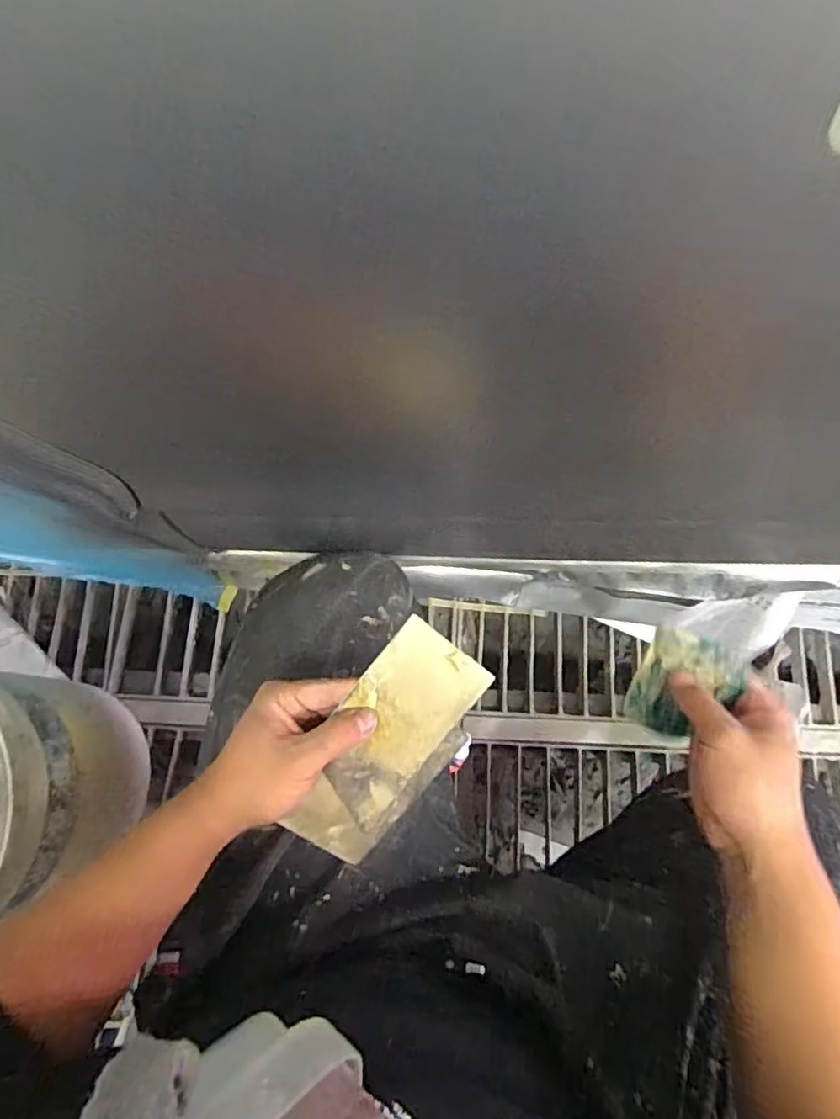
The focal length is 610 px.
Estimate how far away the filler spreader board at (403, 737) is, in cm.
43.3
